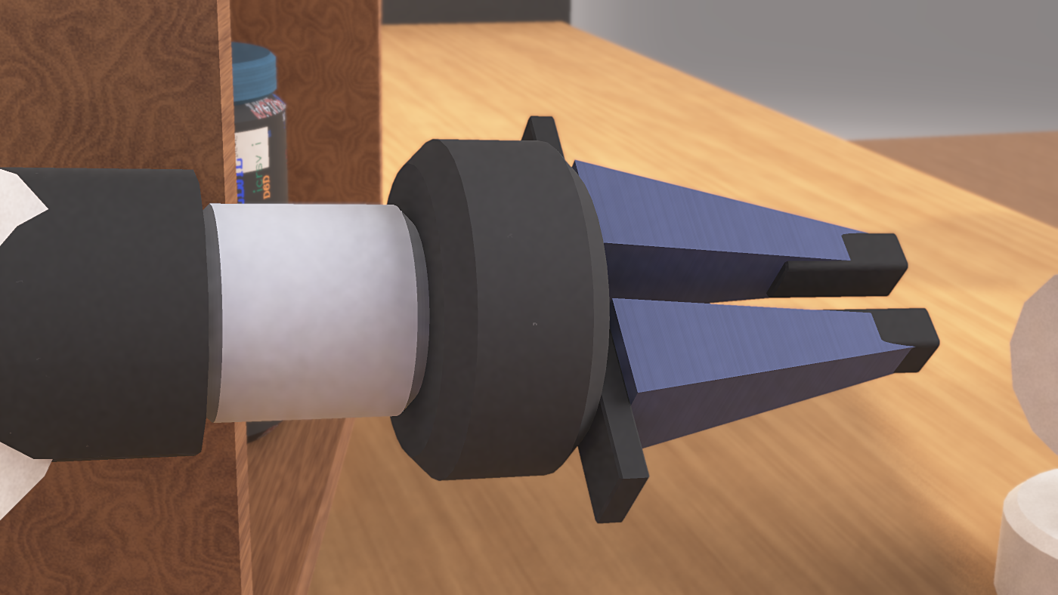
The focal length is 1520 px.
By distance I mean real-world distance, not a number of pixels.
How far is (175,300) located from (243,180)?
293 millimetres

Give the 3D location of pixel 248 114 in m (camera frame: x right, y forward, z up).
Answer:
(-0.100, 0.544, 0.066)

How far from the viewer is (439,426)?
28.1 cm

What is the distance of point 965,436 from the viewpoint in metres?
0.644

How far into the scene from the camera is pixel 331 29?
0.720 meters

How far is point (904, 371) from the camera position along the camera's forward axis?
32.7 cm

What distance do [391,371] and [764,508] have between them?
319mm

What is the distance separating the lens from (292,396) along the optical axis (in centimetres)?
27.9

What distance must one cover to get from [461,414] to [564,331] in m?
0.024

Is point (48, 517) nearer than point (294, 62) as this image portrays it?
Yes

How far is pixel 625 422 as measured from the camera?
28.6cm

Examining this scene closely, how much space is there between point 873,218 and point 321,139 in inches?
16.37

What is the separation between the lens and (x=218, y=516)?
368mm

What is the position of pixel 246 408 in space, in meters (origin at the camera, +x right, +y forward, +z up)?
(-0.052, 0.280, -0.020)

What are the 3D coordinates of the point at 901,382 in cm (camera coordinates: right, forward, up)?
(17.2, 70.4, -3.9)

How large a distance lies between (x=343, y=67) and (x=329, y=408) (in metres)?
0.462

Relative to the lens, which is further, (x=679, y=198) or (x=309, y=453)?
(x=309, y=453)

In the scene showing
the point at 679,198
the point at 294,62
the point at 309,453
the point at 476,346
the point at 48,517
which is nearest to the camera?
the point at 476,346

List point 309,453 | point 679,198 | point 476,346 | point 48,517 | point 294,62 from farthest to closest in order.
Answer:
1. point 294,62
2. point 309,453
3. point 48,517
4. point 679,198
5. point 476,346

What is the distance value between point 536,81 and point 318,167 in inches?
29.87

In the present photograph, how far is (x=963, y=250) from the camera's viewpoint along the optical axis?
0.924 m

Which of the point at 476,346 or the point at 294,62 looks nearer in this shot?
the point at 476,346

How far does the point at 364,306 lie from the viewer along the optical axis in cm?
27.6
